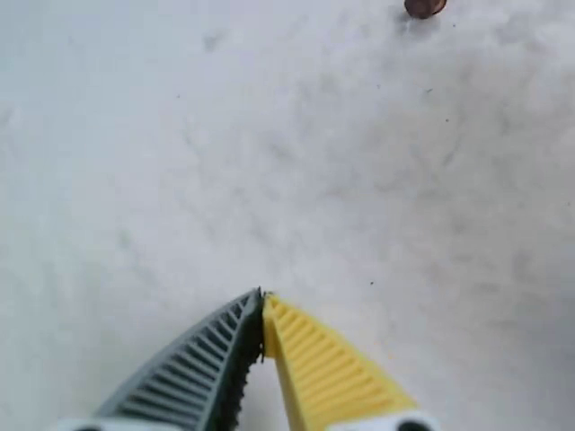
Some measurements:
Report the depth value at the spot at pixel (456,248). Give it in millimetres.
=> 150
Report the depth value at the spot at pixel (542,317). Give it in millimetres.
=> 136
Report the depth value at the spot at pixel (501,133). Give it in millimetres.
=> 161
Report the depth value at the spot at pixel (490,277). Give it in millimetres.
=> 144
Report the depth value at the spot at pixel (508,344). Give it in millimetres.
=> 136
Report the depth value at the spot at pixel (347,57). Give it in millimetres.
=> 192
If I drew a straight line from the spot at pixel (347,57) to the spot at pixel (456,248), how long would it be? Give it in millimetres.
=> 102
